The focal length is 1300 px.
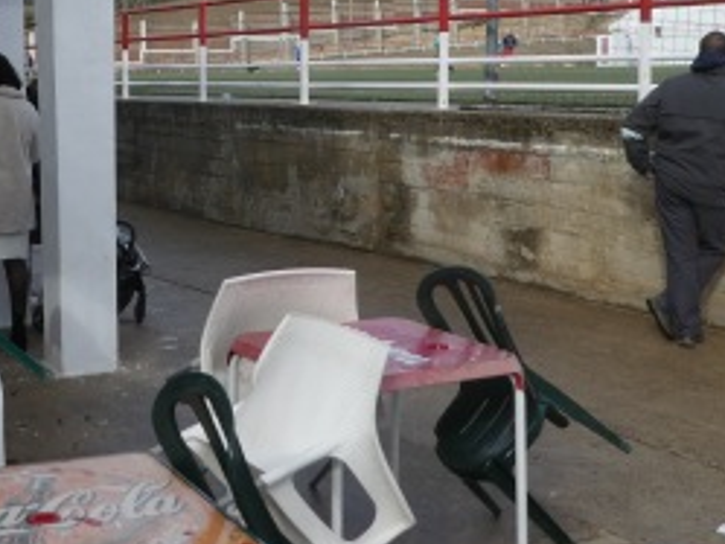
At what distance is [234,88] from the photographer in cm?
1539

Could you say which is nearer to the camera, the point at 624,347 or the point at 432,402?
the point at 432,402

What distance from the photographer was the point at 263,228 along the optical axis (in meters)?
11.6

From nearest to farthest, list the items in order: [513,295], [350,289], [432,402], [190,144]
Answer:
[350,289] < [432,402] < [513,295] < [190,144]

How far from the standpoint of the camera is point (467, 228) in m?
9.36

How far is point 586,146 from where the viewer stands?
27.3 ft

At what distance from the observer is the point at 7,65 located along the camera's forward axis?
6.43 m

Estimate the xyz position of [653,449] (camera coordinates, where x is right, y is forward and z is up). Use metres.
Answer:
(1.16, 5.62, -0.71)

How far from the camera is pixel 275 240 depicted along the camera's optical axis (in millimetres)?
11167

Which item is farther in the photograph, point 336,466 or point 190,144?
point 190,144

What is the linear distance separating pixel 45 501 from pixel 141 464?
335 mm

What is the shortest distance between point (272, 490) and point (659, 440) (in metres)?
2.73

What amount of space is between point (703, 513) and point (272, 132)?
7.00 m

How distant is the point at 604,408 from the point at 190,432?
281 cm

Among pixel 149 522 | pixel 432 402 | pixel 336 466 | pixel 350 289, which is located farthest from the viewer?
pixel 432 402

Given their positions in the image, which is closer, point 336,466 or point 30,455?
point 336,466

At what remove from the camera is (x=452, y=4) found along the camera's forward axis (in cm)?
1021

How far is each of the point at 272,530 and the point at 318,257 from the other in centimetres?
749

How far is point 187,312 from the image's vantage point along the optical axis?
8.13 meters

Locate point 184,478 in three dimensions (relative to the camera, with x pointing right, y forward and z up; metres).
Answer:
(-0.40, 2.95, -0.46)

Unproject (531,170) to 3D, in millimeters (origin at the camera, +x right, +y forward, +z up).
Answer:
(1082, 8721, 672)

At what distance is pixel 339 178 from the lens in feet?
34.7

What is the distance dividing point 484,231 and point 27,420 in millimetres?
4308
